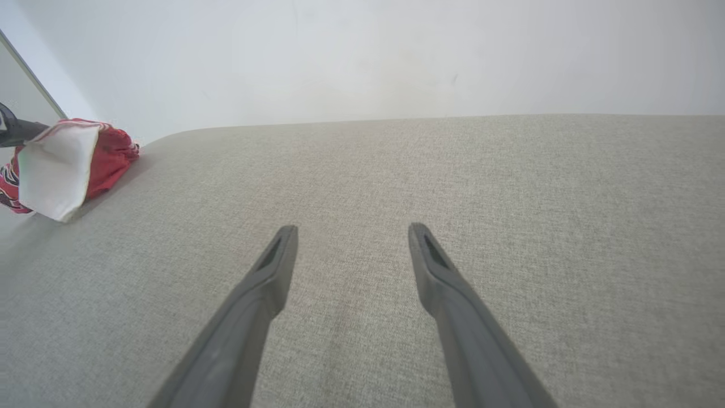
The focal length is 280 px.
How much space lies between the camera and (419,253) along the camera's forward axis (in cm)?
9.6

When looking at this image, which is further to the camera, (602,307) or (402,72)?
(402,72)

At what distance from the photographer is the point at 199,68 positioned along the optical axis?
630 mm

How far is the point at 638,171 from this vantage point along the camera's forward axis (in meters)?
0.193

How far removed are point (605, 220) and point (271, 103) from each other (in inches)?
25.31

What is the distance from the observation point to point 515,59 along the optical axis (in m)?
0.420

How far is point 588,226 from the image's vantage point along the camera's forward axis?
0.164 metres

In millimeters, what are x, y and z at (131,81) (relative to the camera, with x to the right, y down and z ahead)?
(-640, -397, 732)

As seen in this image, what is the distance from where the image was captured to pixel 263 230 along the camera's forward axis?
21.8 centimetres

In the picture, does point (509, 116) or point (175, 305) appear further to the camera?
point (509, 116)

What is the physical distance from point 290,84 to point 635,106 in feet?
1.980

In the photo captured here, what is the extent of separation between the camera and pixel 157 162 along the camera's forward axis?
38.9 centimetres

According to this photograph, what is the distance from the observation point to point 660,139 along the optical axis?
0.726ft

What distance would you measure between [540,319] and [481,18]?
0.455 meters

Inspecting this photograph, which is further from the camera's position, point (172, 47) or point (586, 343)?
point (172, 47)

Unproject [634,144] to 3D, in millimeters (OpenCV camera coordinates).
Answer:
(224, -67, 221)

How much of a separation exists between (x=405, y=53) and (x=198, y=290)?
0.477 metres
